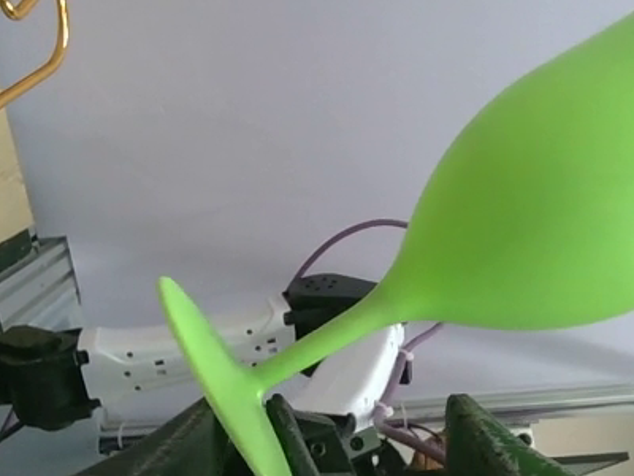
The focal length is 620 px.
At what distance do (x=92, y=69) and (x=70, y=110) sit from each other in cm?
6.0

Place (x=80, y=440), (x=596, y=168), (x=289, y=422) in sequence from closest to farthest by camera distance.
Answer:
1. (x=596, y=168)
2. (x=289, y=422)
3. (x=80, y=440)

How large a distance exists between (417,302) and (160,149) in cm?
70.9

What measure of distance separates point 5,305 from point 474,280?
697 millimetres

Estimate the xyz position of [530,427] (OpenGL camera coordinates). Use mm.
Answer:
(302, -268, -831)

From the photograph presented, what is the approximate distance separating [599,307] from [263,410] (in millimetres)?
97

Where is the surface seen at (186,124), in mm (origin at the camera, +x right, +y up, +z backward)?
(-164, 142, -814)

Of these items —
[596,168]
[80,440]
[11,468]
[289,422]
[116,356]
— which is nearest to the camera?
[596,168]

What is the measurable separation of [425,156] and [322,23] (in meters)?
0.202

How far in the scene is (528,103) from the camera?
15.5cm

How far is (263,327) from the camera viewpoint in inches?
23.43

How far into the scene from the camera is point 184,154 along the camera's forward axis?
0.826 meters

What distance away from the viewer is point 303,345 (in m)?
0.170

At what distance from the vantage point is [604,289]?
14.9 cm

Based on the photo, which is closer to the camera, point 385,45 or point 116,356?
point 116,356

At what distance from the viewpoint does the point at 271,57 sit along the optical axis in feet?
2.563

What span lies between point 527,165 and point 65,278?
827 millimetres

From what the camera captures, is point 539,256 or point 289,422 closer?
point 539,256

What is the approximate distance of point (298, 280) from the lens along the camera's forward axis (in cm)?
63.2

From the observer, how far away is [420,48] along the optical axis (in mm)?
756

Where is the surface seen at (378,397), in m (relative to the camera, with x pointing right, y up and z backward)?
(0.048, -0.126, -0.477)

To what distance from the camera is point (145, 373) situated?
560 millimetres

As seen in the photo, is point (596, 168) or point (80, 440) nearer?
point (596, 168)
